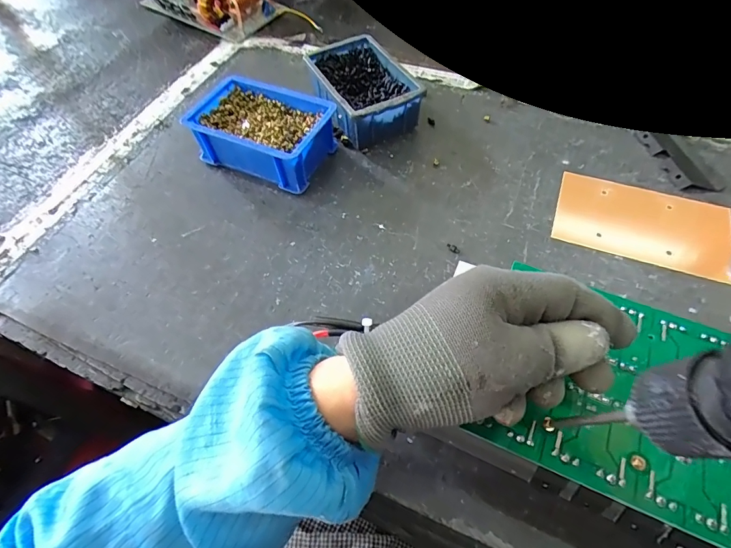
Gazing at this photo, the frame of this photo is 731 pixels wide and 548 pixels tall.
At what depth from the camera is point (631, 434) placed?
0.224m

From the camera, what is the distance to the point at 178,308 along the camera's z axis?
1.218ft

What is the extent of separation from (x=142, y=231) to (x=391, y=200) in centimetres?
26.1

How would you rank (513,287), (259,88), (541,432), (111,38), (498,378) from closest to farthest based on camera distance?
(498,378) < (513,287) < (541,432) < (259,88) < (111,38)

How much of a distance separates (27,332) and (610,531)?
19.15 inches

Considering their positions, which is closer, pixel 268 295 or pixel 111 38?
pixel 268 295

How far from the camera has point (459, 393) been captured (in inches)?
6.98

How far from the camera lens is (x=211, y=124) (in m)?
0.458

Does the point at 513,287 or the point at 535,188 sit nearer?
the point at 513,287

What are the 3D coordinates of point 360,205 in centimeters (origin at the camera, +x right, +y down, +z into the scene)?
(-0.5, -7.4, 44.1)

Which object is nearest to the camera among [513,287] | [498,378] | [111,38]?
[498,378]

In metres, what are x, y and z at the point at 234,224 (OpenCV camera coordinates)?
(-0.137, -0.052, 0.431)

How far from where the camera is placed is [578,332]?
201 mm

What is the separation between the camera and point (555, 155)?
0.481 m

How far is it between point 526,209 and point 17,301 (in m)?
0.501

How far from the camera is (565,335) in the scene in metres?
0.197

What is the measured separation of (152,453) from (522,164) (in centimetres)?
44.7

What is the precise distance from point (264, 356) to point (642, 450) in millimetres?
203

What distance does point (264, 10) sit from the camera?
2.287ft

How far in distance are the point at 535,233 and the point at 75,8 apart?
92.8 centimetres

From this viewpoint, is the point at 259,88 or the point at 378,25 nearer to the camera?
the point at 259,88

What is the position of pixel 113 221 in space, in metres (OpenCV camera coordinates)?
(-0.266, -0.055, 0.434)

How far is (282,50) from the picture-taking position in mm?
633
